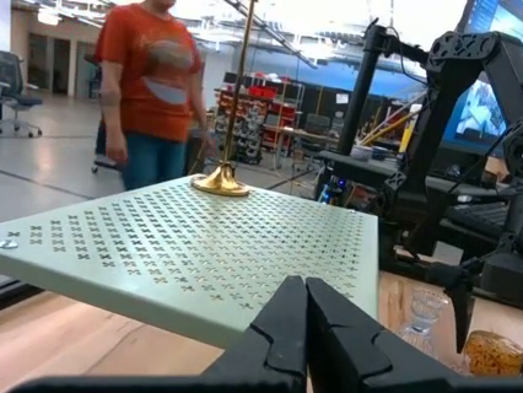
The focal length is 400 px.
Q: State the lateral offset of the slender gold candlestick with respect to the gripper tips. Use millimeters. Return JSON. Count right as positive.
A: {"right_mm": -63}
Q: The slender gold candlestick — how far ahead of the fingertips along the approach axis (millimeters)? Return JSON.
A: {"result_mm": 320}
